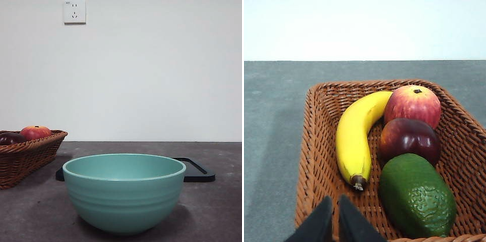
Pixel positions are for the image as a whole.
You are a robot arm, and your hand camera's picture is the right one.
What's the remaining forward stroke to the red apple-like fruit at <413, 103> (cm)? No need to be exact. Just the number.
20

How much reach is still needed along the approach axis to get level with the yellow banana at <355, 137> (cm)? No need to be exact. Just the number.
17

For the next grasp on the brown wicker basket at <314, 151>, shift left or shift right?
left

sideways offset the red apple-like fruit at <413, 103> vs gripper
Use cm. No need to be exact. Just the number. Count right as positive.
9

